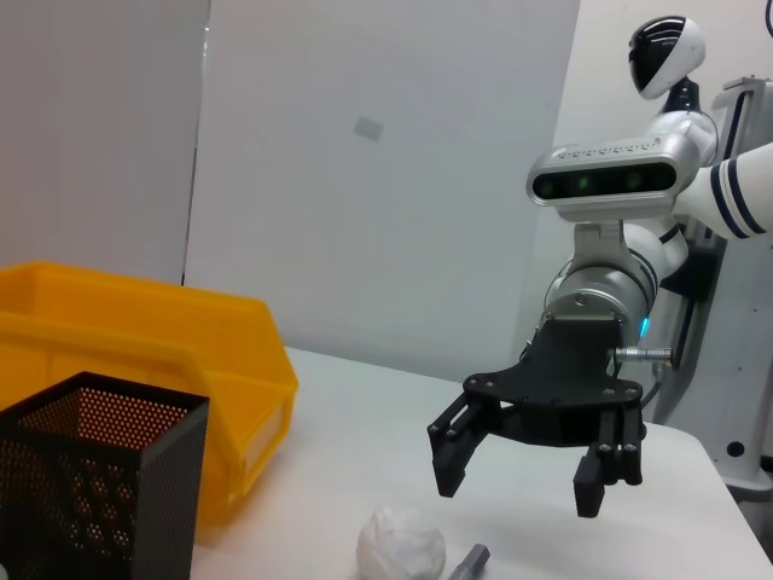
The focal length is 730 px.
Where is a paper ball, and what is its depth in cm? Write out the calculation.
Position in the image: (402, 545)
Edge pixels: (358, 543), (445, 543)
Apparent size = 445 − 358 = 87 px
Physical size ≈ 5.0 cm
Distance = focal length × physical size ÷ apparent size = 730 × 5.0 ÷ 87 = 42.0 cm
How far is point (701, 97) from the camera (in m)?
2.205
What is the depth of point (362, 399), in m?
0.718
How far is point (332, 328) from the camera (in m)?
0.866
